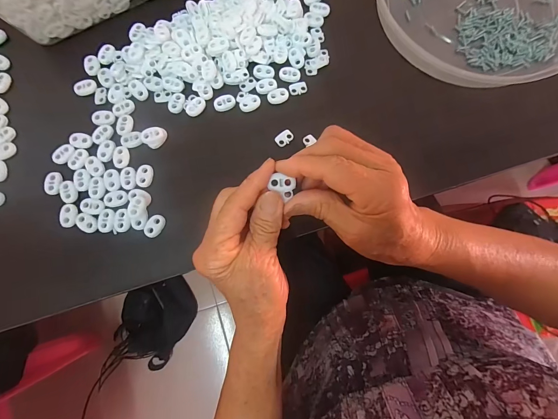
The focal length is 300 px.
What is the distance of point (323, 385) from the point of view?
1.055ft

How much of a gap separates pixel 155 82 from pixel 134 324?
0.884m

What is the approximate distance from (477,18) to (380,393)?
399mm

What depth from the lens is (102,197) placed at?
290 mm

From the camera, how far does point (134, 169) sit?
0.297 meters

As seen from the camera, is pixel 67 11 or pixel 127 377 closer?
pixel 67 11

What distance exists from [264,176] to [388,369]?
220mm

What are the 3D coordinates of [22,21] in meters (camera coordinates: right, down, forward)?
(-0.252, -0.186, 0.288)

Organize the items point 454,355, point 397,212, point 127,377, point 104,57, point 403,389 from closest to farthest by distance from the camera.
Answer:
1. point 397,212
2. point 403,389
3. point 454,355
4. point 104,57
5. point 127,377

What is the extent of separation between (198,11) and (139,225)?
237 mm

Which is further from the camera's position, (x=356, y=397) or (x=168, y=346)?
(x=168, y=346)

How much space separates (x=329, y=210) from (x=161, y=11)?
300 millimetres

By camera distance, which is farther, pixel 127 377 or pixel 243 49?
pixel 127 377

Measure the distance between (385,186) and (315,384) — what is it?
0.253m

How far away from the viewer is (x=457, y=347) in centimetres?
29.3

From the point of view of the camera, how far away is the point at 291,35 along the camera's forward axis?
1.054 feet

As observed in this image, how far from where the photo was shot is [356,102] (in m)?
0.331

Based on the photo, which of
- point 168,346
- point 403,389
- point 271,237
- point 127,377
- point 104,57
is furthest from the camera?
point 127,377

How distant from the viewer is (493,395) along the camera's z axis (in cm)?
21.5

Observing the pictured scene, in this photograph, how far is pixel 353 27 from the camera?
1.078 feet

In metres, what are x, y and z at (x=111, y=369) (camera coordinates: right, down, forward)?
(-0.506, 0.480, 0.912)

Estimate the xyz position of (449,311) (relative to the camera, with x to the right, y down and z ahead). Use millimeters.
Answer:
(189, 112, 343)

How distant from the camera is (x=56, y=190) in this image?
29.0 centimetres
